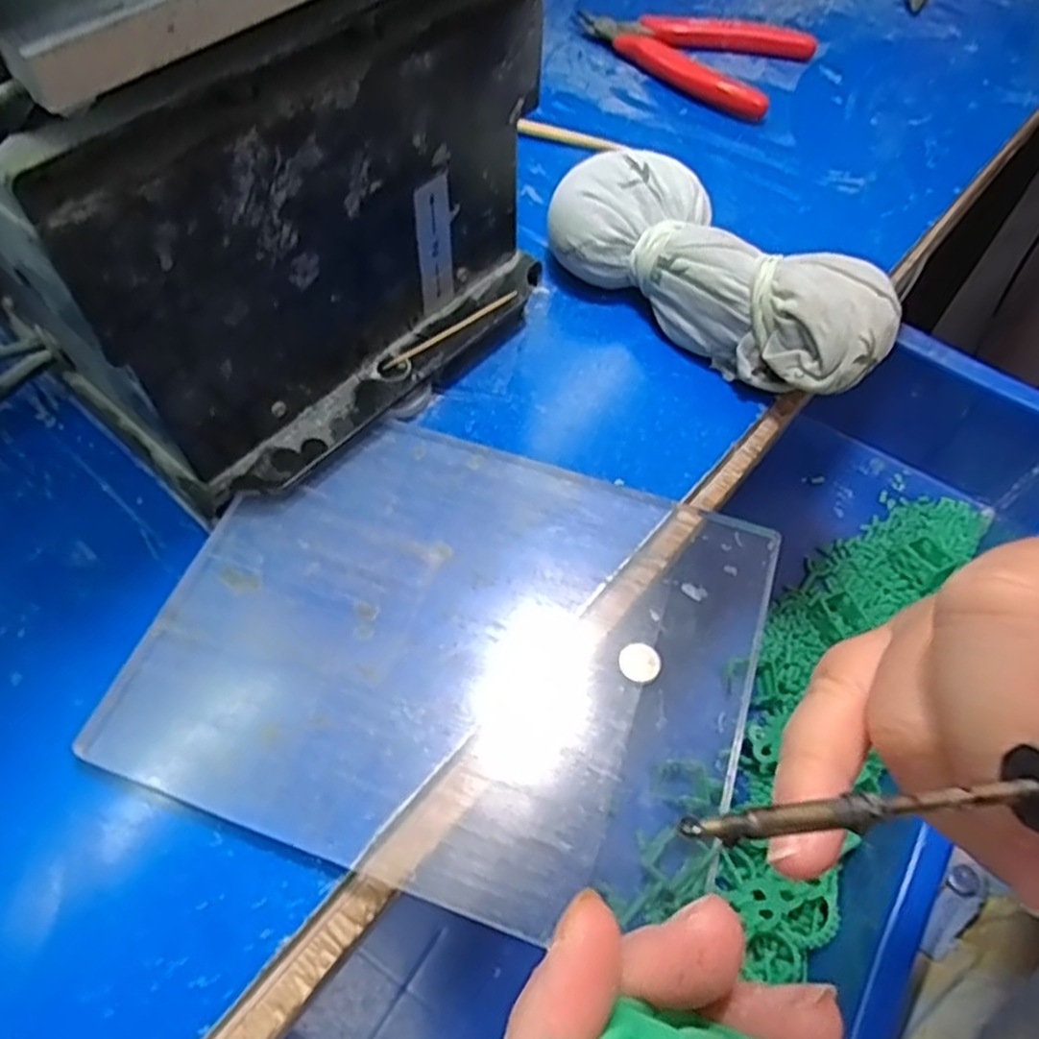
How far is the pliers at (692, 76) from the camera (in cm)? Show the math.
Opposite edges: (584, 14), (802, 61)
True size parallel to the image plane ≈ 11.8 cm
Apparent size = √((802 - 584)² + (61 - 14)²) = 223 px
Focal length ≈ 750 px
Depth = focal length · true size / apparent size = 750 · 11.8 / 223 = 39.7 cm
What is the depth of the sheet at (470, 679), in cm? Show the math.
Opposite edges: (110, 683), (716, 861)
True size parallel to the image plane ≈ 18.7 cm
Apparent size = √((716 - 110)² + (861 - 683)²) = 632 px
Depth = focal length · true size / apparent size = 750 · 18.7 / 632 = 22.2 cm
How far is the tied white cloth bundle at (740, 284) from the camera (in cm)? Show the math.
Opposite edges: (556, 187), (883, 360)
True size parallel to the image plane ≈ 13.9 cm
Apparent size = √((883 - 556)² + (360 - 187)²) = 370 px
Depth = focal length · true size / apparent size = 750 · 13.9 / 370 = 28.2 cm
